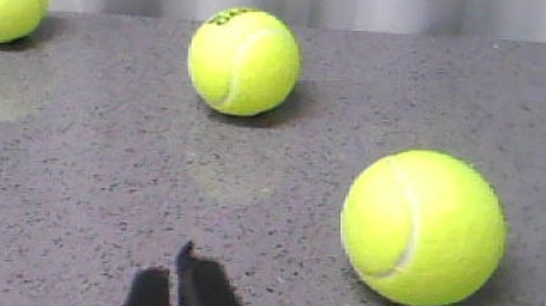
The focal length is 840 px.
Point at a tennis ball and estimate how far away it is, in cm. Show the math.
Location: (421, 217)
Endpoints: (389, 296), (456, 161)
Apparent span = √((456 − 389)² + (296 − 161)²) = 151 px
Real span ≈ 6.3 cm
Depth = focal length × real span / apparent span = 840 × 6.3 / 151 = 35.0 cm
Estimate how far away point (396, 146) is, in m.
0.489
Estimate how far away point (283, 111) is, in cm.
53.0
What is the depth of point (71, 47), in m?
0.625
